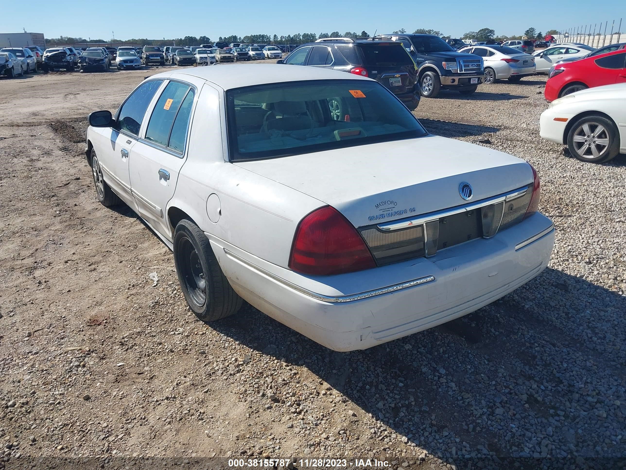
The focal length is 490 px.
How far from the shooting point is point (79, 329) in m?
3.51

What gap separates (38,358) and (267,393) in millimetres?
1581

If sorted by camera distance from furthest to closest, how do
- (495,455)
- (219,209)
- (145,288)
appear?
(145,288)
(219,209)
(495,455)

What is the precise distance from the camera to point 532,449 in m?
2.38

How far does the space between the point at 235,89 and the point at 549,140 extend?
19.9 feet

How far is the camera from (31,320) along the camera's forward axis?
364 centimetres

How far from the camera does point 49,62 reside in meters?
34.2

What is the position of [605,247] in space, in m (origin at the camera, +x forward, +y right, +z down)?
(4.51, 2.68, 0.11)

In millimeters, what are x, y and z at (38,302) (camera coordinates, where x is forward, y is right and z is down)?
(3914, -2186, 533)

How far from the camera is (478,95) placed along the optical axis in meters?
16.0

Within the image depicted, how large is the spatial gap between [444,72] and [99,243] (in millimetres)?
12412

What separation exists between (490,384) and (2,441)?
2.65m

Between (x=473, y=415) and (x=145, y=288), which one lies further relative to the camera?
(x=145, y=288)

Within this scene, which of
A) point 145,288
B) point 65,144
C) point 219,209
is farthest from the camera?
point 65,144

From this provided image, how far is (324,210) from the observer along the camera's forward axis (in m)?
2.39

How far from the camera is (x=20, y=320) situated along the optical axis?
3.65 metres

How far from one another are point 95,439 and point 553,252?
3907mm

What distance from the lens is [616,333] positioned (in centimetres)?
324

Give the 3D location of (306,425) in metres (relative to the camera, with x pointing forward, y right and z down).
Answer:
(2.59, -0.03, 1.00)

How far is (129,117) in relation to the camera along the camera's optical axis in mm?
4598

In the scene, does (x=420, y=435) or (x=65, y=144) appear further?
(x=65, y=144)

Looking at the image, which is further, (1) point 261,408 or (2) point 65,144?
(2) point 65,144

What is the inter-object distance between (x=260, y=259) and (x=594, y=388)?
2.00 meters
